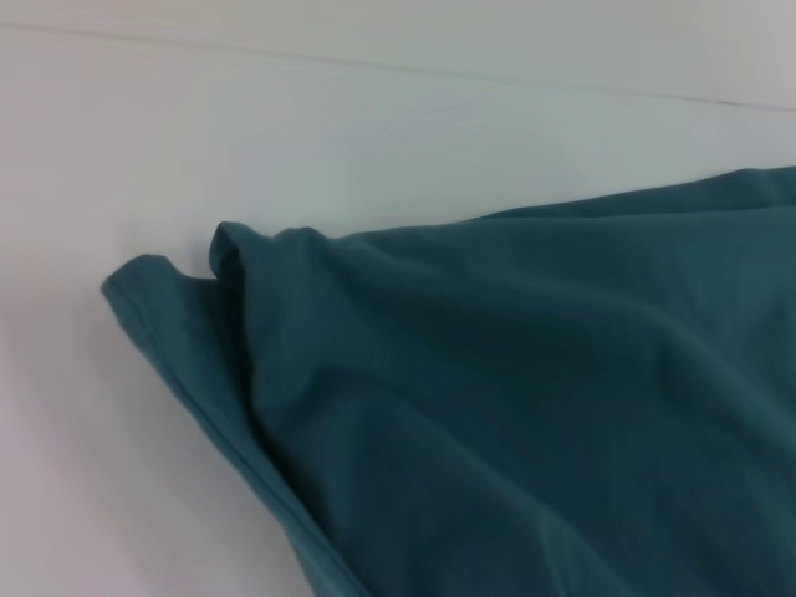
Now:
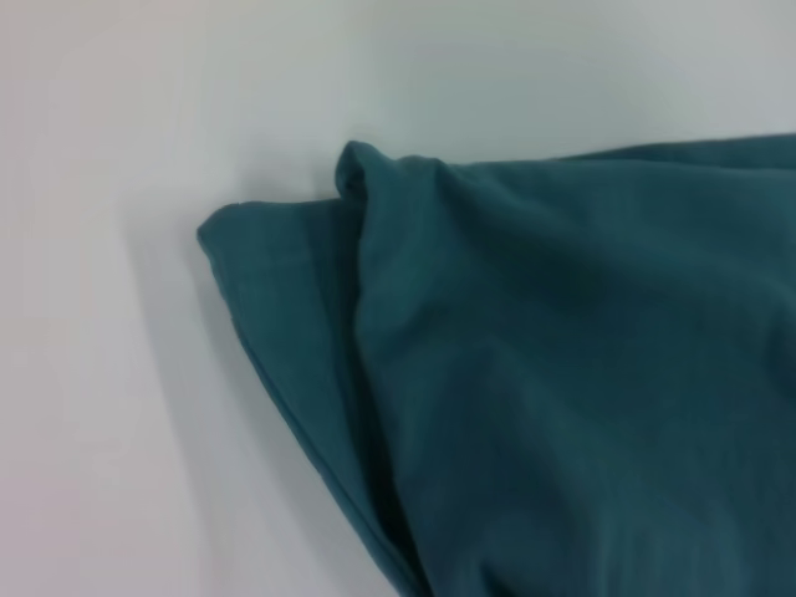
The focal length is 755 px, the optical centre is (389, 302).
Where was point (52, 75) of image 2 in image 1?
out of view
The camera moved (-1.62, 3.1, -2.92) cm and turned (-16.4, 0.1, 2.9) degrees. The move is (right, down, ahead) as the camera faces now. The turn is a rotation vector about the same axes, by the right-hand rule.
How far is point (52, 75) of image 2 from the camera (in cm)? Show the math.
Same point in image 1: out of view, so can't triangulate
Depth by eye: about 23.8 cm
